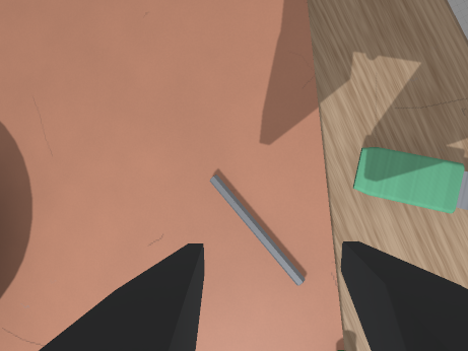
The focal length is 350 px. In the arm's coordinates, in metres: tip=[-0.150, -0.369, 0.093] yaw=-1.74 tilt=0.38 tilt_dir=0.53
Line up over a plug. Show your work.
Plug: at (419, 181)
Going straight down, the gripper lands at: (288, 232)
Error right in the image ~ 0.051 m
Error up in the image ~ 0.022 m
Image right, in the arm's axes = (cos(yaw), sin(yaw)) = (cos(-1.74), sin(-1.74)) = (-0.168, -0.986)
Image up, in the arm's axes = (-sin(yaw), cos(yaw)) = (0.986, -0.168)
Move = error right * image right + error up * image up = 0.051 * (-0.168, -0.986) + 0.022 * (0.986, -0.168) = (0.013, -0.054) m
Goal = tip + move = (-0.150, -0.369) + (0.013, -0.054) = (-0.137, -0.423) m
Distance to move = sqrt(0.013**2 + (-0.054)**2) = 0.056 m
Lined up to begin with (within 0.02 m)? 0.056 >= 0.02, so no
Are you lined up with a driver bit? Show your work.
Driver bit: at (257, 230)
Going straight down, the gripper lands at: (288, 232)
Error right in the image ~ -0.012 m
Error up in the image ~ 0.001 m
Image right, in the arm's axes = (cos(yaw), sin(yaw)) = (cos(-1.74), sin(-1.74)) = (-0.168, -0.986)
Image up, in the arm's axes = (-sin(yaw), cos(yaw)) = (0.986, -0.168)
Move = error right * image right + error up * image up = -0.012 * (-0.168, -0.986) + 0.001 * (0.986, -0.168) = (0.003, 0.012) m
Goal = tip + move = (-0.150, -0.369) + (0.003, 0.012) = (-0.147, -0.357) m
Distance to move = sqrt(0.003**2 + 0.012**2) = 0.012 m
Lined up (within 0.02 m)? 0.012 < 0.02, so yes
